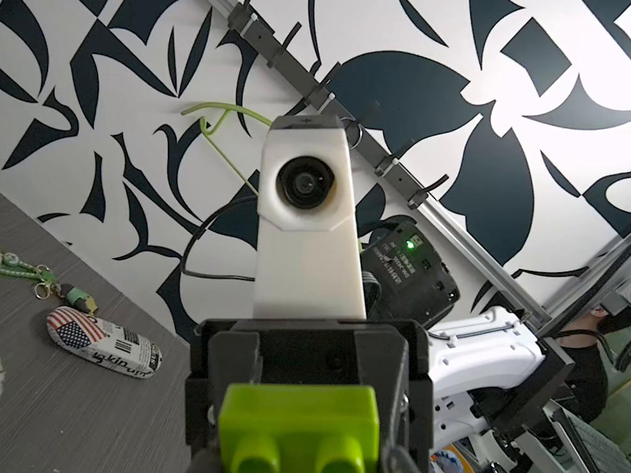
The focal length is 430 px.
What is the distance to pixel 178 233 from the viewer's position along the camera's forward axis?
0.786 metres

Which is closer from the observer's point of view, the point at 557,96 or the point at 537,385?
the point at 537,385

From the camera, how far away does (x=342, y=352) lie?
15.7 centimetres

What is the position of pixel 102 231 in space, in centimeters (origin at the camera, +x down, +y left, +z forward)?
(-0.9, 40.4, 78.3)

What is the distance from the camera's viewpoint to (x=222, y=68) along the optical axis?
0.709 m

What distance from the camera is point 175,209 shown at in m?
0.773

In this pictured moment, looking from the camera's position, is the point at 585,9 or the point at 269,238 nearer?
the point at 269,238

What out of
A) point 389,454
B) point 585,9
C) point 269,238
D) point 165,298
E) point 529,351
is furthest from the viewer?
point 165,298

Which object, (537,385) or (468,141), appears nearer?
(537,385)

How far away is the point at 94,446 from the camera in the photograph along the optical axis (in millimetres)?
492

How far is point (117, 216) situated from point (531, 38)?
0.763 meters

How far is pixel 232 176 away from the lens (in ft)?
2.495

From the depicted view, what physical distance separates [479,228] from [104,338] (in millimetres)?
644

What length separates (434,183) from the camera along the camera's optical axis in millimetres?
765

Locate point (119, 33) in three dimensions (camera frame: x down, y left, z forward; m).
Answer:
(-0.318, 0.328, 0.690)

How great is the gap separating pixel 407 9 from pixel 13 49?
0.659m

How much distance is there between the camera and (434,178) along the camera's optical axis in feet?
2.506

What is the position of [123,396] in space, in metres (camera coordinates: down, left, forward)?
(0.207, 0.266, 0.571)

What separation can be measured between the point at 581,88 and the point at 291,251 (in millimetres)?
750

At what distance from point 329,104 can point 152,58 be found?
307mm

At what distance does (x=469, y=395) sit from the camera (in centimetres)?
46.8

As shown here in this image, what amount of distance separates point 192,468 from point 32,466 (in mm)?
471

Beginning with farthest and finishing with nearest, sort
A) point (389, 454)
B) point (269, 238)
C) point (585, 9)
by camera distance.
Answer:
point (585, 9)
point (269, 238)
point (389, 454)
